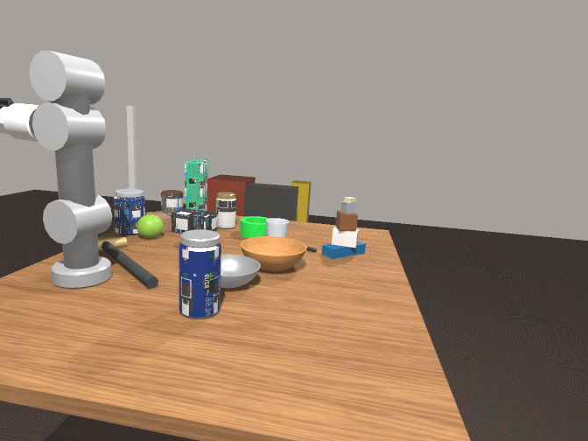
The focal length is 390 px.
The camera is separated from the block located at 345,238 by 110.2 centimetres.
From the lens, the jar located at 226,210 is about 128.4 centimetres away.
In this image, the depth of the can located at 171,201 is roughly 129.1 centimetres.
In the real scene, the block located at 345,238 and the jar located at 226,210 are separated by 41.9 centimetres, point to point.
